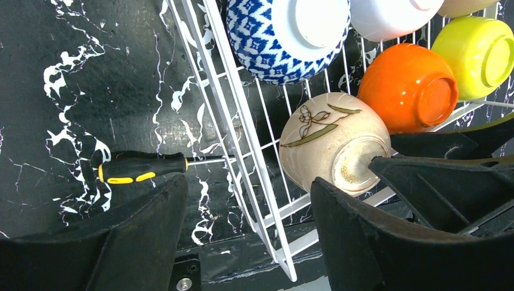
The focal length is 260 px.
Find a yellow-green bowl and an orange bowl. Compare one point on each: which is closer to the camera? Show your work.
Yellow-green bowl: at (473, 43), depth ≈ 29.8 cm
Orange bowl: at (409, 91), depth ≈ 26.8 cm
Comparison: 26.8 < 29.8
Closer to the camera: orange bowl
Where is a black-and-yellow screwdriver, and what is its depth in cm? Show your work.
Position in the image: (127, 170)
Edge pixels: (98, 173), (218, 162)
Size in the image = √((218 − 98)² + (173 − 162)²) = 121 px
Physical size ≈ 12.4 cm
Depth = focal length × physical size ÷ size in the image = 260 × 12.4 ÷ 121 = 26.6 cm
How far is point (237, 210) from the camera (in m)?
0.34
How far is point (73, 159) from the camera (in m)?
0.25
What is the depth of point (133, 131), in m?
0.26
